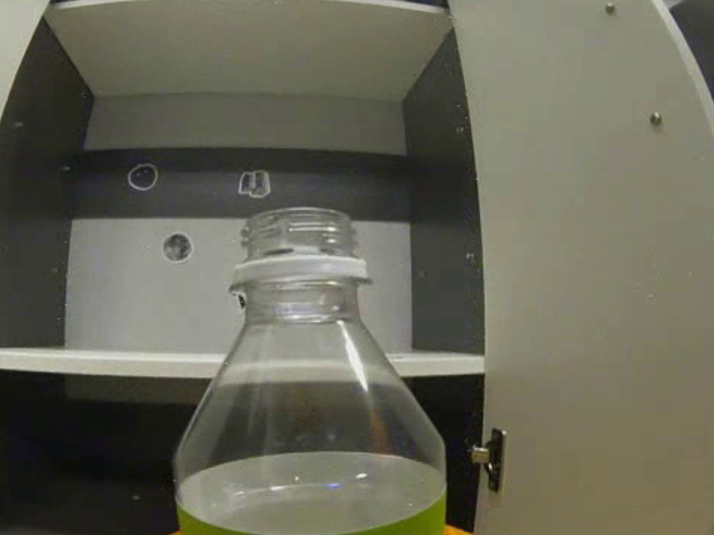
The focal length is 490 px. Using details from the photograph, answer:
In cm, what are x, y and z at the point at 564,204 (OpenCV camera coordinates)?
(13.8, -5.0, 29.7)

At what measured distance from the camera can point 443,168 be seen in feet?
1.733

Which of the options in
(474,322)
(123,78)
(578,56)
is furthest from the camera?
(123,78)

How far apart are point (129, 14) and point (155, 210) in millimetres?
297

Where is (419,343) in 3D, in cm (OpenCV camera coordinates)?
(8.1, 11.1, 60.9)

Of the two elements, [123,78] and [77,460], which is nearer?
[77,460]

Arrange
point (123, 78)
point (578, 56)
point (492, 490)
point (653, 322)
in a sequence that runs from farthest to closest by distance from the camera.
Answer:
point (123, 78) > point (492, 490) > point (578, 56) > point (653, 322)

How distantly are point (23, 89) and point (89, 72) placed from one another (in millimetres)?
188

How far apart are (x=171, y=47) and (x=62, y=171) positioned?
0.749ft

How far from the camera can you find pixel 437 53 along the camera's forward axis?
0.553 metres

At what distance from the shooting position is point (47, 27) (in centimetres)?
40.5

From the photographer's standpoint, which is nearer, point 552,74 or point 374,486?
point 374,486

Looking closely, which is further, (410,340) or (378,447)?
(410,340)

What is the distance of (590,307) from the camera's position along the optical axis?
0.266 metres

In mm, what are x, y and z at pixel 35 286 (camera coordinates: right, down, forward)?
(-364, 17, 457)

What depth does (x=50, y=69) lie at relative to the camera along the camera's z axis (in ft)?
1.432

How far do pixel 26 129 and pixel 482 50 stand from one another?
0.470 metres

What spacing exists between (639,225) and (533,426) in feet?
0.577

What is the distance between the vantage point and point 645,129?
0.216 m

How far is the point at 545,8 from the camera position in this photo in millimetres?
294

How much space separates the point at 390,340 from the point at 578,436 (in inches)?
15.51

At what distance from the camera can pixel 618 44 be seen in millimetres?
225

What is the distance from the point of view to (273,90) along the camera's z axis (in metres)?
0.654
